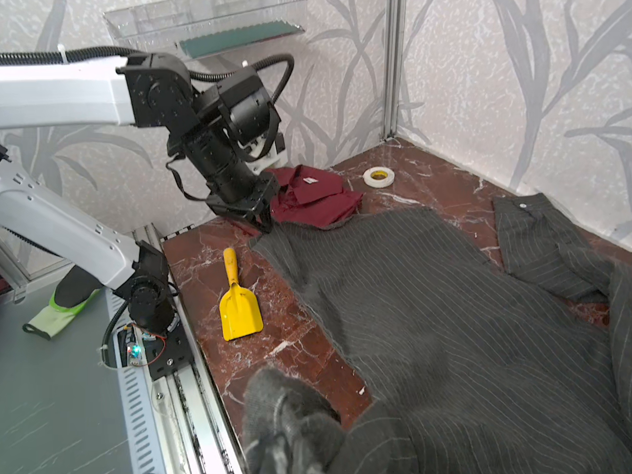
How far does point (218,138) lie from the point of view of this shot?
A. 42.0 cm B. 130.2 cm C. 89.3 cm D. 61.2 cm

A. 42.0 cm

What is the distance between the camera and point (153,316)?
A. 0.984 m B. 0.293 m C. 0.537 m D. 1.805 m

C. 0.537 m

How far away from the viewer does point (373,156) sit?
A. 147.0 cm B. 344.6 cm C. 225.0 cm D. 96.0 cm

D. 96.0 cm

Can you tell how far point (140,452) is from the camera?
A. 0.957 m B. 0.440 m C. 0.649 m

B. 0.440 m

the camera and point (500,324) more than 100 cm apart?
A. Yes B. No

B. No

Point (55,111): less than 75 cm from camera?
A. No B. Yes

B. Yes

